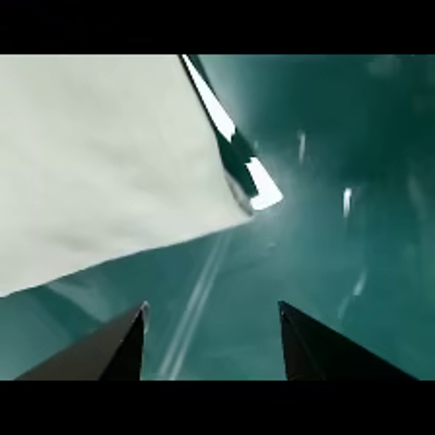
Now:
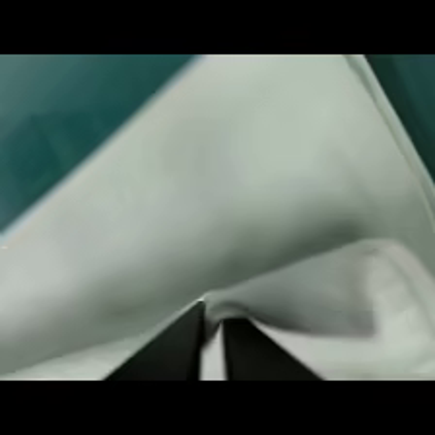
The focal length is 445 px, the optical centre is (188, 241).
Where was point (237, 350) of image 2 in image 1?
on the gripper
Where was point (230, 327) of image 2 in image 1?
on the gripper
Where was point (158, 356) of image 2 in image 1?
on the gripper
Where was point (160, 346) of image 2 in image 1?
on the gripper
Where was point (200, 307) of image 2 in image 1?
on the gripper
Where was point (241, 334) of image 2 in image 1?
on the gripper
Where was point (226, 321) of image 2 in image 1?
on the gripper
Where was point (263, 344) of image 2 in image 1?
on the gripper
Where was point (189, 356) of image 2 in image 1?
on the gripper
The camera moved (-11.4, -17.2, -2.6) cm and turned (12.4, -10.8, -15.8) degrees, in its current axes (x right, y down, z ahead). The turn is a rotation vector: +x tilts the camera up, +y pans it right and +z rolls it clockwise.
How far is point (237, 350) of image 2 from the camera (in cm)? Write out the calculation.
In image 1: it moves with the camera, so can't triangulate
Depth by eye ≈ 12.3 cm
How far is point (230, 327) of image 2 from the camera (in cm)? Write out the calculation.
In image 1: it moves with the camera, so can't triangulate
Depth by eye ≈ 13.9 cm
